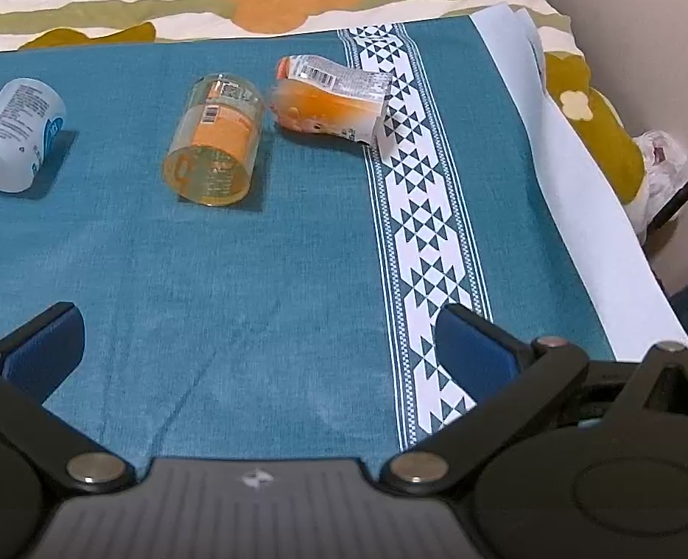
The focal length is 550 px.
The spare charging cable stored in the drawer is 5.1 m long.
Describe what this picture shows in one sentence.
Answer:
A dark gripper with two blue-padded fingers reaches over a teal cloth with a patterned white band, where a white container with blue print, a clear yellowish container and an orange-and-clear package are lying.
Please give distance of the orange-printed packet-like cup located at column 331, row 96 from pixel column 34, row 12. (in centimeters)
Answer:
about 73.1 centimetres
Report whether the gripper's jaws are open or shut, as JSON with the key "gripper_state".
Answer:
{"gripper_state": "open"}
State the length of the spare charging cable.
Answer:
The spare charging cable is 5.1 m long.
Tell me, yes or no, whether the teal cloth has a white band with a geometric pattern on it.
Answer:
Yes, the teal cloth has a white band with dark geometric shapes.
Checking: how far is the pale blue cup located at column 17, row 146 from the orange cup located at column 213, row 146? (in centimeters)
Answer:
about 14.8 centimetres
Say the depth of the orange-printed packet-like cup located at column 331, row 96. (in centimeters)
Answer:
about 37.4 centimetres
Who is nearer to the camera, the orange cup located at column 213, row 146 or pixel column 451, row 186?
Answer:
the orange cup located at column 213, row 146
